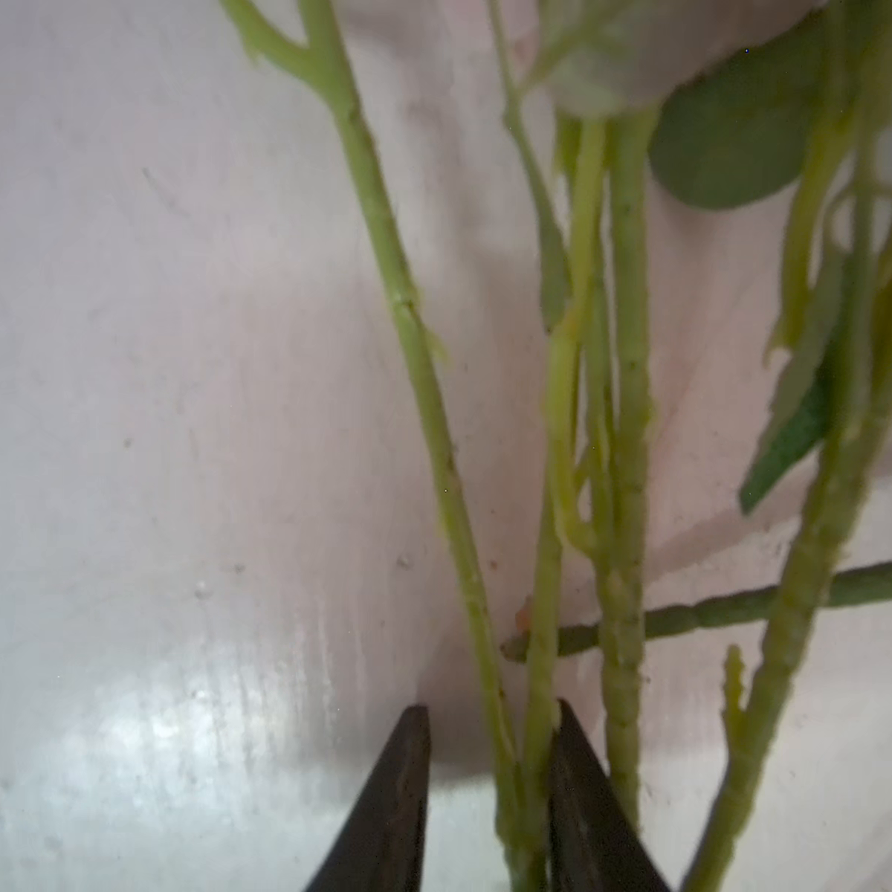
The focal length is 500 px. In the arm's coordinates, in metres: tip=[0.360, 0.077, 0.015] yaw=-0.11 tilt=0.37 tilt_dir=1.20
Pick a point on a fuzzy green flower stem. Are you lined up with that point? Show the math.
Fuzzy green flower stem: at (319, 63)
Where the gripper would land: (478, 717)
Gap right in the image ≈ -0.025 m
Gap up in the image ≈ 0.108 m
Image right, in the arm's axes = (cos(yaw), sin(yaw)) = (cos(-0.11), sin(-0.11)) = (0.994, -0.110)
Image up, in the arm's axes = (-sin(yaw), cos(yaw)) = (0.110, 0.994)
Move = gap right * image right + gap up * image up = -0.025 * (0.994, -0.110) + 0.108 * (0.110, 0.994) = (-0.013, 0.110) m
Target = tip + move = (0.360, 0.077) + (-0.013, 0.110) = (0.347, 0.187) m
Length of the move = sqrt((-0.013)^2 + 0.110^2) = 0.111 m
Lined up (within 0.02 m)? 0.111 >= 0.02, so no
